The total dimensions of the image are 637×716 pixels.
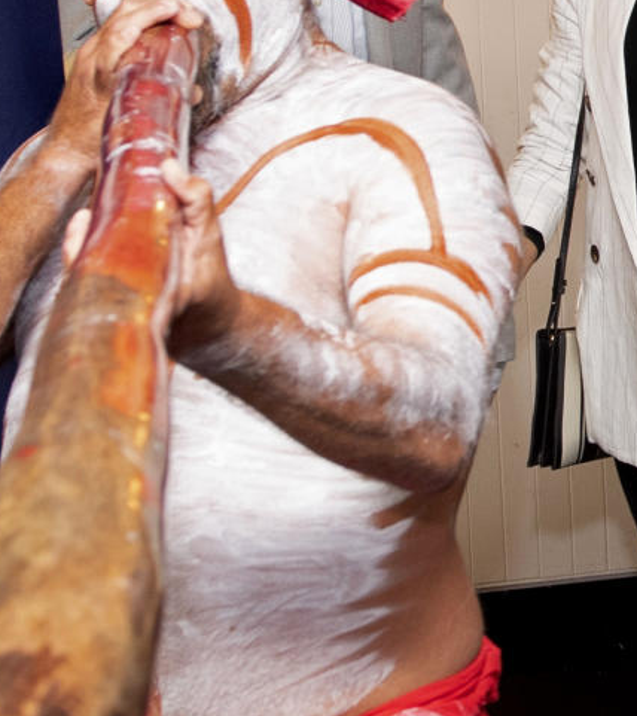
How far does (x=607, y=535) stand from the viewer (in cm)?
435

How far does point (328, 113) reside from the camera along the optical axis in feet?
4.14

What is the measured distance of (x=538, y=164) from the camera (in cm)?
268

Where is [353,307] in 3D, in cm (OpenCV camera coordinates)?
(2, -3, 111)

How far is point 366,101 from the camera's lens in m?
1.26

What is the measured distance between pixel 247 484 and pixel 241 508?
2 cm

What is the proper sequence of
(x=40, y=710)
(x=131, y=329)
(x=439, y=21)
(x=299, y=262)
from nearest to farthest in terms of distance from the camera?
(x=40, y=710) → (x=131, y=329) → (x=299, y=262) → (x=439, y=21)

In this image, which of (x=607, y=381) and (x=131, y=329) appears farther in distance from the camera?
(x=607, y=381)

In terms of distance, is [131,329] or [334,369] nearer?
[131,329]

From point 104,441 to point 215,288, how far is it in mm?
187

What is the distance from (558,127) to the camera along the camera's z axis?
2.69 metres

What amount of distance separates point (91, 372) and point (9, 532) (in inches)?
3.6

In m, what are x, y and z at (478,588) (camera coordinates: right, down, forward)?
(0.36, 0.52, 4.24)

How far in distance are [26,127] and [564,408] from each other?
1044mm

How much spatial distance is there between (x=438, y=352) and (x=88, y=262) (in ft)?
0.89

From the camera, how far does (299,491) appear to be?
1208 millimetres

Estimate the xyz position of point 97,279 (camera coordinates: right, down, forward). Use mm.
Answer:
(-93, -33, 783)

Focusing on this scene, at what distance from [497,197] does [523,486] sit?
3.17m

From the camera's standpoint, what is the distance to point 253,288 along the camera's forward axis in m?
1.18

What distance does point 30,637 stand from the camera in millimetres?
612

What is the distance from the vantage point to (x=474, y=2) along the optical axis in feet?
13.7

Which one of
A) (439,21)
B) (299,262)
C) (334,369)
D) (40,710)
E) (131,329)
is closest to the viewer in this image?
(40,710)

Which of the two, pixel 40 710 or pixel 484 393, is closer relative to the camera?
pixel 40 710
